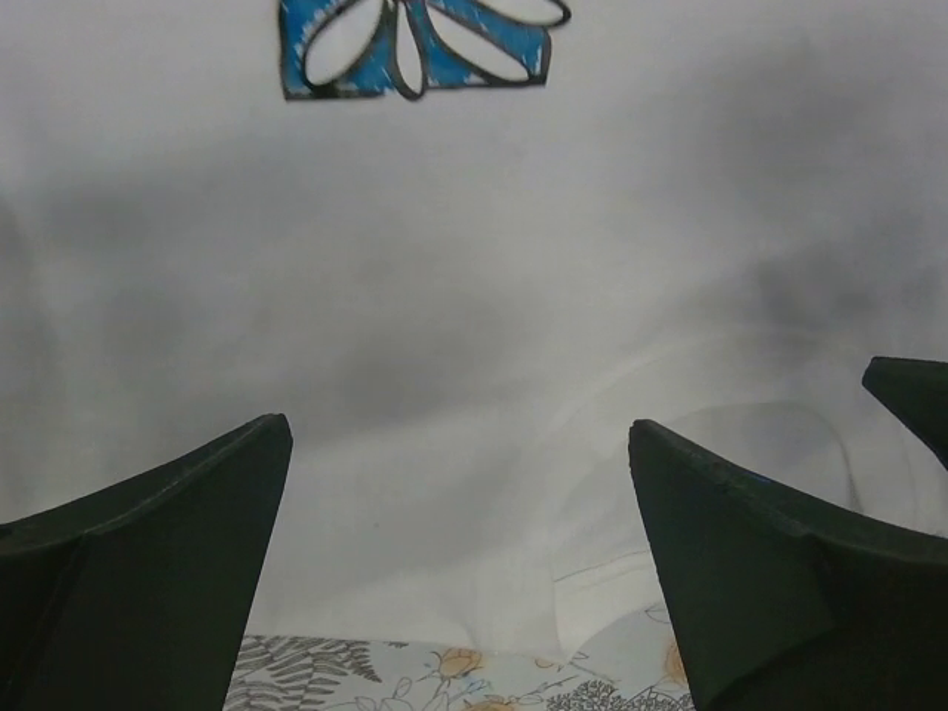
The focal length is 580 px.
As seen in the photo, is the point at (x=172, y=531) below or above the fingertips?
below

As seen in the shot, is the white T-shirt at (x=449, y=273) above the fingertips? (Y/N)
Y

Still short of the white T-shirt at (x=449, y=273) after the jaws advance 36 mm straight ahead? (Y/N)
Y

